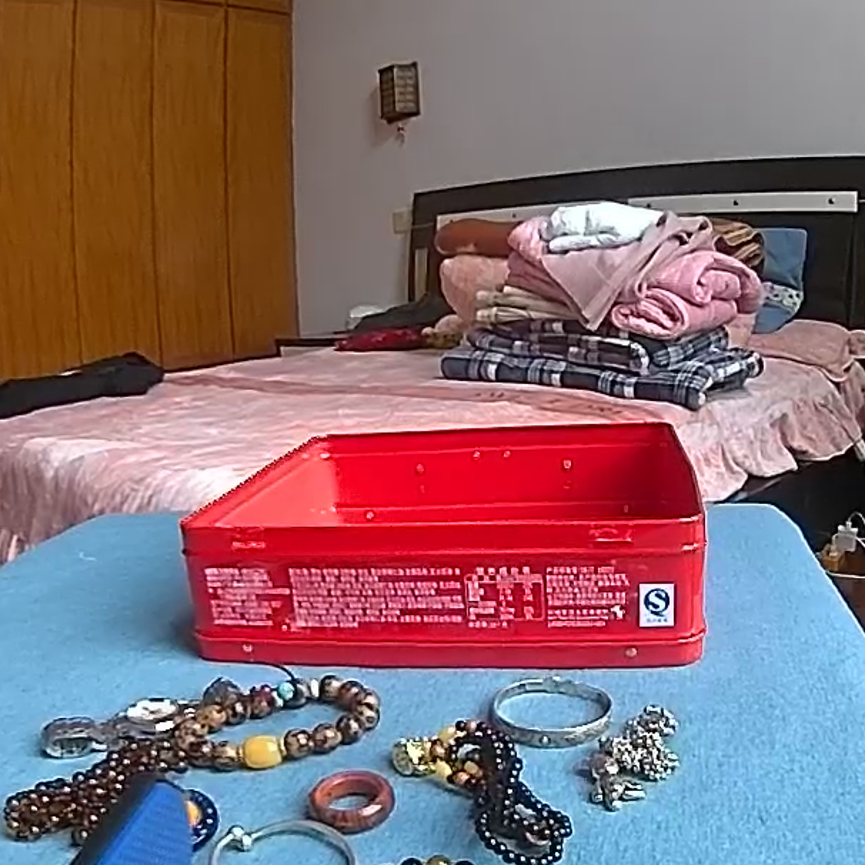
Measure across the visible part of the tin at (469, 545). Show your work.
Real span ~ 23.9 cm
Endpoints: (183, 545), (705, 545)
Span in pixels = 705 - 183 = 522 px
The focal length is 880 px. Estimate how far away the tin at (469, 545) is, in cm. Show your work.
Depth = focal length * real span / span in pixels = 880 * 23.9 / 522 = 40.3 cm
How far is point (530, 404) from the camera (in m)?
1.508
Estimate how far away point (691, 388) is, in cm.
156.1
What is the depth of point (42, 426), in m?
1.530
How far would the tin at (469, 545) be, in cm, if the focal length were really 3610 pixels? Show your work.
Depth = focal length * real span / span in pixels = 3610 * 23.9 / 522 = 165.3 cm
